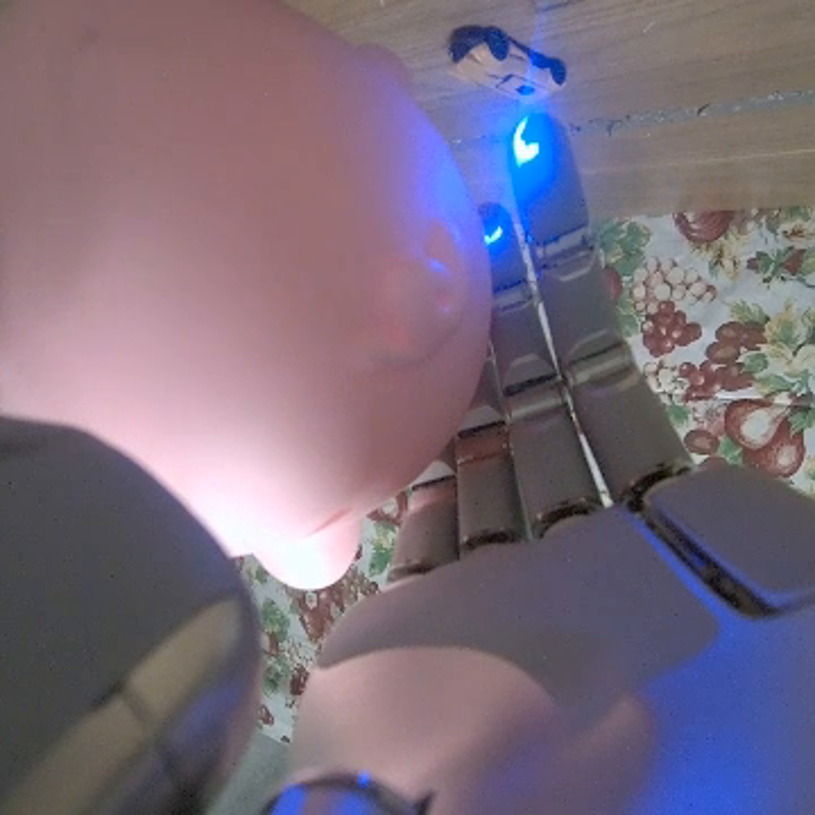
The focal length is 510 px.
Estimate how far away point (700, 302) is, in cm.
57.4
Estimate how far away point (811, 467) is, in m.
0.537
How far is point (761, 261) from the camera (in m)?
0.547
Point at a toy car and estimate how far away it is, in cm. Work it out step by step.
Pixel: (505, 48)
Opposite edges: (446, 43), (564, 82)
Size in the image = sqrt((564 - 446)^2 + (82 - 43)^2) = 124 px
Real size ≈ 6.8 cm
Distance = focal length * real size / size in the image = 510 * 6.8 / 124 = 28.0 cm
